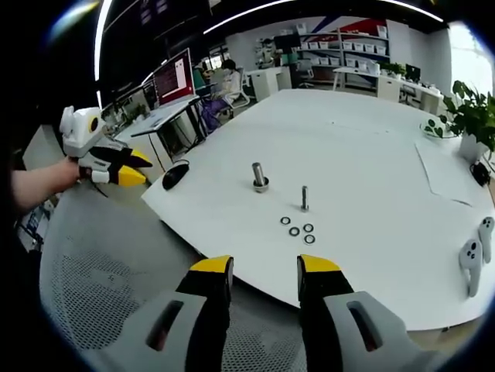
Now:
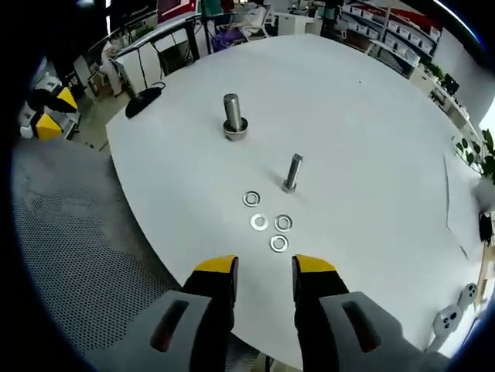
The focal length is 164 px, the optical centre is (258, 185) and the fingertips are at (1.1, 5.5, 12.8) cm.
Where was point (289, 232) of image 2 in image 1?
[314, 236]
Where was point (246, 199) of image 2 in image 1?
[282, 222]
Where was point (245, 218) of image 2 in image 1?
[285, 233]
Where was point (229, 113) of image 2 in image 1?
[257, 175]
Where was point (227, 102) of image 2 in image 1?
[254, 169]
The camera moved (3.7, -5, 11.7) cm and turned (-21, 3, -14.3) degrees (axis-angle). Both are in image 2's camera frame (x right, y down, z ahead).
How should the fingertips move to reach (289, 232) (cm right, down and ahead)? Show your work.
In image 1: (314, 236)
Lens distortion: too large to triangulate
Depth by eye: about 17.0 cm
Right of the camera: about 3.4 cm
Down from the camera: about 5.2 cm
Offset = (right, down, depth) - fingertips = (3.4, 5.2, 17.0) - (1.1, 5.5, 12.8) = (2.3, -0.3, 4.2) cm
If I closed now, would that point be between the fingertips? no
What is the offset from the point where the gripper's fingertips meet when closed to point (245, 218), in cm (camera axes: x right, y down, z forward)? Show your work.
In image 1: (285, 233)
Lens distortion: too large to triangulate
Depth by eye: about 17.9 cm
Right of the camera = (x - centre x) * depth / focal length = (245 - 258) * 17.9 / 164 = -1.4 cm
Down from the camera = (y - centre y) * depth / focal length = (218 - 185) * 17.9 / 164 = 3.6 cm
Offset = (right, down, depth) - fingertips = (-1.4, 3.6, 17.9) - (1.1, 5.5, 12.8) = (-2.5, -1.9, 5.1) cm
If I closed now, would that point be between the fingertips? no
